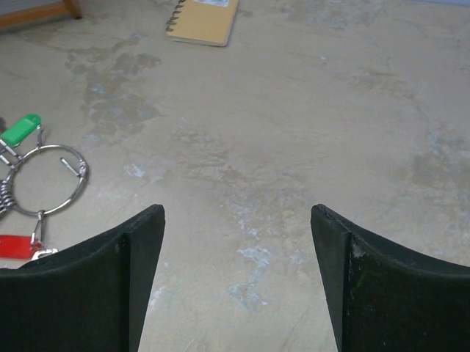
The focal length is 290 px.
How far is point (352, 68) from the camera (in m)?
0.384
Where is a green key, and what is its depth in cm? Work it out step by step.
Position in the image: (28, 122)
Endpoints: (6, 141), (38, 115)
Span in the image = √((38 − 6)² + (141 − 115)²) = 41 px
Real span ≈ 4.6 cm
Depth = focal length × real span ÷ span in the image = 290 × 4.6 ÷ 41 = 32.5 cm
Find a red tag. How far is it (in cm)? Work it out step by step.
Position in the image: (15, 247)
Endpoints: (18, 258), (20, 235)
Span in the image = √((20 − 18)² + (258 − 235)²) = 23 px
Real span ≈ 2.2 cm
Depth = focal length × real span ÷ span in the image = 290 × 2.2 ÷ 23 = 27.7 cm
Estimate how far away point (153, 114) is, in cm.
34.9
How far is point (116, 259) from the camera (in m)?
0.090
